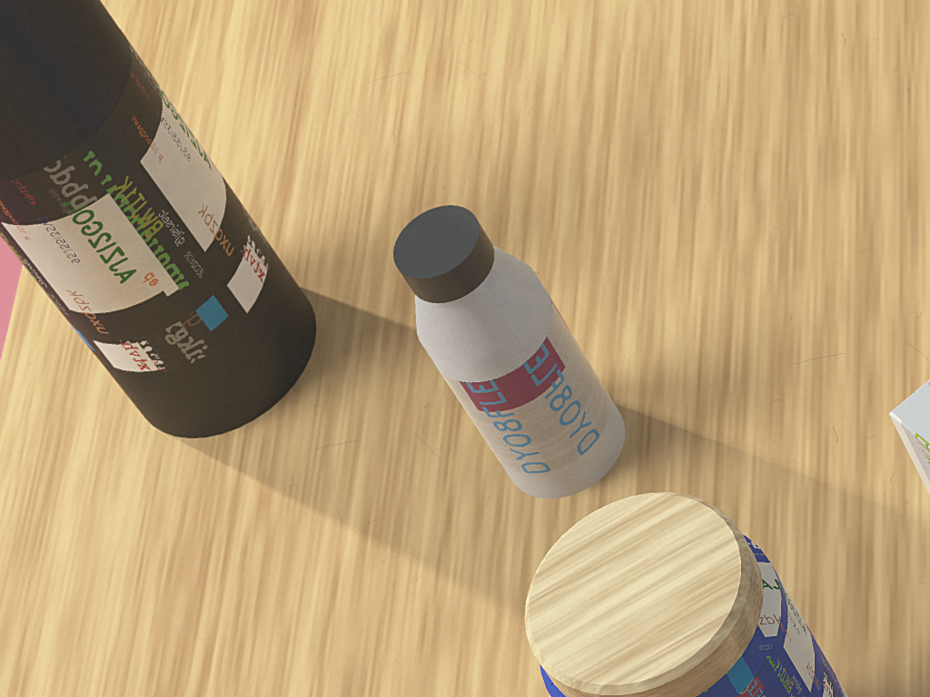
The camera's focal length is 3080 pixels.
is the bottle near (x=508, y=356) more distant from the lens than the spot at (x=334, y=193)
True or false?
false
How much is the distance from the bottle near (x=508, y=356) to the spot at (x=165, y=256)? A rough figure will do. Say it as you would aloud.
one hundred forty-four millimetres
Say whether the spot at (x=129, y=382) is located less than 620 millimetres from the camera that shot this. True or false?
false
Camera-to-spot at (x=165, y=256) range? A rough figure will do. Say it as you would aloud.
one thousand seventy-three millimetres
How far away does the spot at (x=220, y=384) sit from the point where this was shot? A rough figure will do. Say it as you would aloud.
one thousand one hundred nineteen millimetres
What's the straight distance from the spot at (x=440, y=309) over to the spot at (x=129, y=382)? A rough figure will do. Say it as you would aloud.
one hundred seventy-seven millimetres
